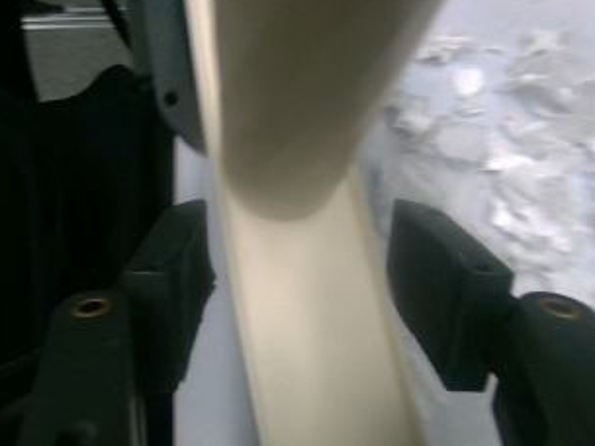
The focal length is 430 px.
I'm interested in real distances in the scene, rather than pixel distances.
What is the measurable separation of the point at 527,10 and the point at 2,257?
34.5 cm

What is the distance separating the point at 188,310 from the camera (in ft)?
0.271

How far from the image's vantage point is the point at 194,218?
0.095 meters

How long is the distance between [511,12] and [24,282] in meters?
0.332

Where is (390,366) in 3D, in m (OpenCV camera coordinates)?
(0.026, 0.041, 0.123)

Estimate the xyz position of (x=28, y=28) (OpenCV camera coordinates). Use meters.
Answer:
(-0.795, -0.576, 1.185)

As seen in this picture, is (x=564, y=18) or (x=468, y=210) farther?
(x=564, y=18)

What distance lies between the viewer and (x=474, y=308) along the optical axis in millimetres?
78

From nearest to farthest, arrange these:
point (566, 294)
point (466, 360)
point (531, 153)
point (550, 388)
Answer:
point (550, 388) → point (466, 360) → point (566, 294) → point (531, 153)

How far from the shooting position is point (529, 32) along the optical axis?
282mm

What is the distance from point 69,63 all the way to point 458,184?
124.9 cm

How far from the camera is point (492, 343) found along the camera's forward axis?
80 millimetres

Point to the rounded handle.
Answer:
[302, 94]

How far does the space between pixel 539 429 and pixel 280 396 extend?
0.065 metres

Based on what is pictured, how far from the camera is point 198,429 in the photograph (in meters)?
0.157

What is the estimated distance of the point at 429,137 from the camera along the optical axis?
23.0cm

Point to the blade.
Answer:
(312, 360)

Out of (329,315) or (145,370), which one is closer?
(145,370)

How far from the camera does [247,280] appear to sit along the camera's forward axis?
0.122 meters
